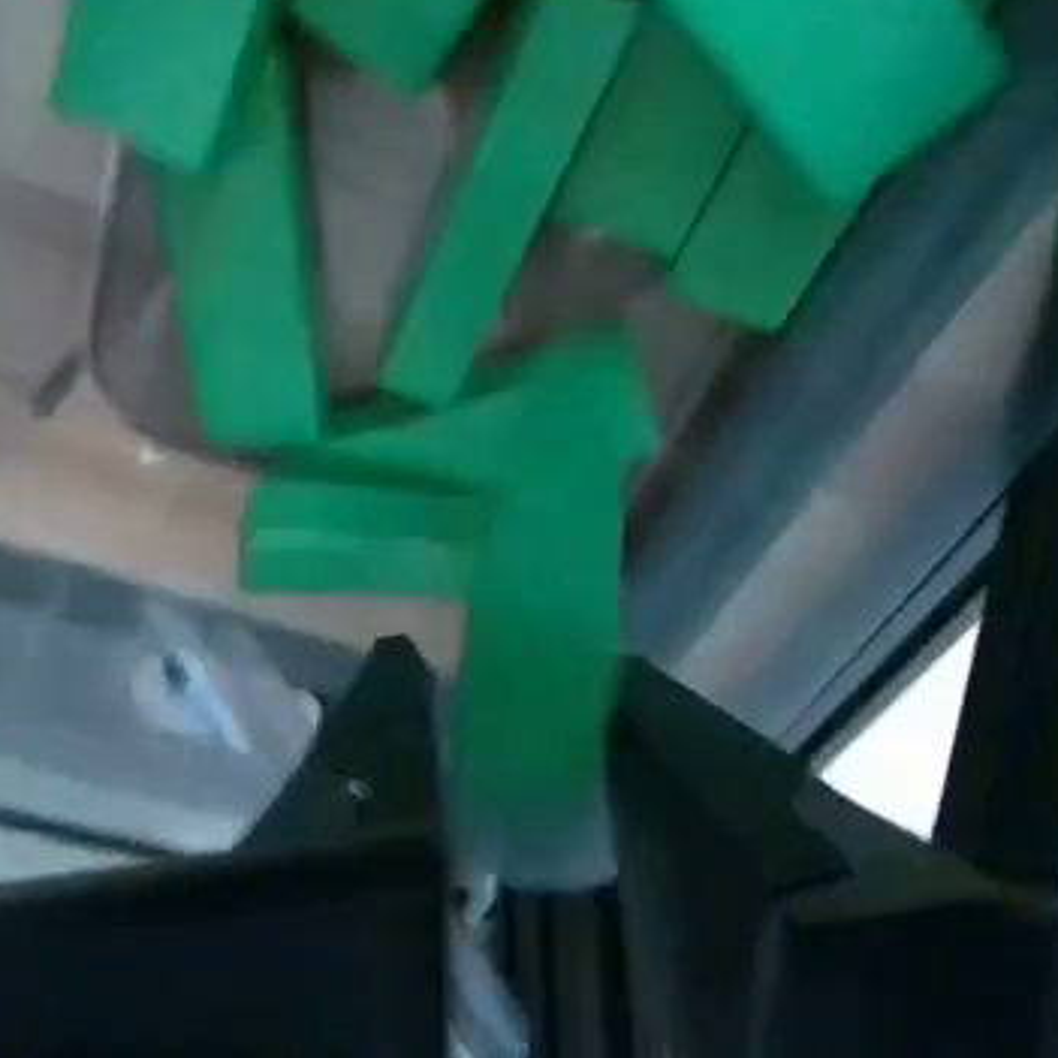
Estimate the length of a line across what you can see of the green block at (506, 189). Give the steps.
Actual span ~ 1.4 cm
Edges: (464, 172), (547, 207)
Apparent span = sqrt((547 - 464)**2 + (207 - 172)**2) = 90 px
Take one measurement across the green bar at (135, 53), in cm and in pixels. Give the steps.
Actual span ~ 2.4 cm
Edges: (64, 36), (245, 81)
Apparent span = sqrt((245 - 64)**2 + (81 - 36)**2) = 187 px
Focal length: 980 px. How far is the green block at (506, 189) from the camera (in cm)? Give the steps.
Depth = focal length * actual span / apparent span = 980 * 1.4 / 90 = 15.2 cm
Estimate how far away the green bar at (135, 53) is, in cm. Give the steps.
Depth = focal length * actual span / apparent span = 980 * 2.4 / 187 = 12.6 cm
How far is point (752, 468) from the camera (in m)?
0.200
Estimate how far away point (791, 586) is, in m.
0.219
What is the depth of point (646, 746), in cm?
8.5
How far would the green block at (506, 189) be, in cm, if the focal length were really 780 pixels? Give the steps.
Depth = focal length * actual span / apparent span = 780 * 1.4 / 90 = 12.1 cm
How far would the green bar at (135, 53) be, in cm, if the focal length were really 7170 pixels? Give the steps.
Depth = focal length * actual span / apparent span = 7170 * 2.4 / 187 = 92.0 cm
